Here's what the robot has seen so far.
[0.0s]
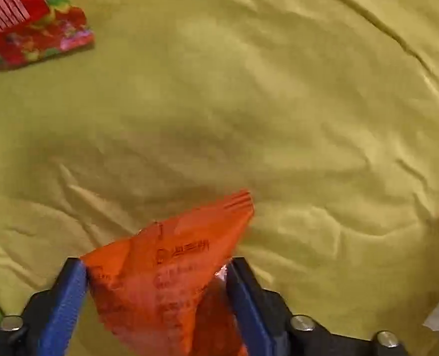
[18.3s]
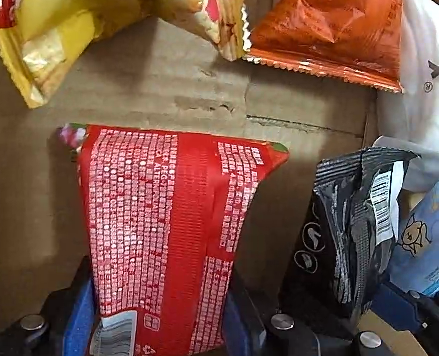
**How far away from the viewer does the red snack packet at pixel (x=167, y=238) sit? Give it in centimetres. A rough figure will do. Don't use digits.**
Nine centimetres.

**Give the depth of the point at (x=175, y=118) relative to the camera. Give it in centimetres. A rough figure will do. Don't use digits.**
Twelve centimetres.

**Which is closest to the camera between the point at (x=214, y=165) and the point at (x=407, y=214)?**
The point at (x=214, y=165).

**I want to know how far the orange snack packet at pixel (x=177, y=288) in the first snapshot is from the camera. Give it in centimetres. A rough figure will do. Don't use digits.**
Ten centimetres.

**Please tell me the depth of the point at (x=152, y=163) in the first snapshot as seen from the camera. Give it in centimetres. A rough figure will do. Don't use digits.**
Twelve centimetres.

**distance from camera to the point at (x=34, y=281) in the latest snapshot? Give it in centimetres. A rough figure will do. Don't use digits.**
Eleven centimetres.

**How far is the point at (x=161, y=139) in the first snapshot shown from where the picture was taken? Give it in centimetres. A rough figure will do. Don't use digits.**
Twelve centimetres.

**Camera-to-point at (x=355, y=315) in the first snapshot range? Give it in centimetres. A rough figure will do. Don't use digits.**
Fourteen centimetres.

